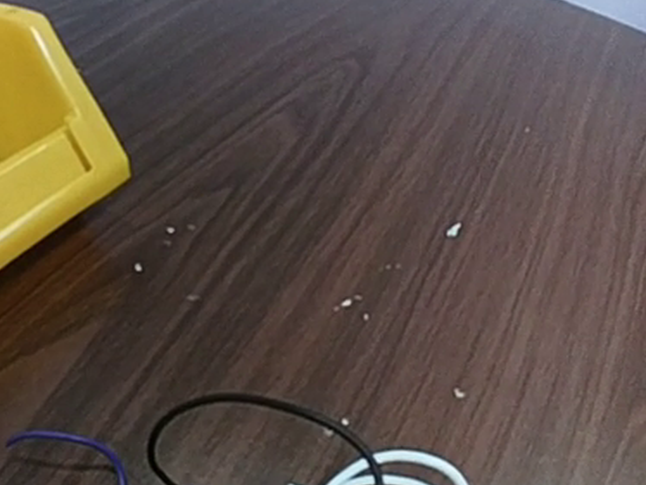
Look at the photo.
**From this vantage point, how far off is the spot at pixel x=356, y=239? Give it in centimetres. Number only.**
22.4

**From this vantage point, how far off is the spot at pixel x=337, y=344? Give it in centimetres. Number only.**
18.8

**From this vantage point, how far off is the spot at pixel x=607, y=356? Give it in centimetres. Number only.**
19.5

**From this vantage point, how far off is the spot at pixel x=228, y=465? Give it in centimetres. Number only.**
15.4

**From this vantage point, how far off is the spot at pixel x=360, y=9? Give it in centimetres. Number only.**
39.2

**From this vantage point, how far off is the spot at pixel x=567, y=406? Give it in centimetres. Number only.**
17.8

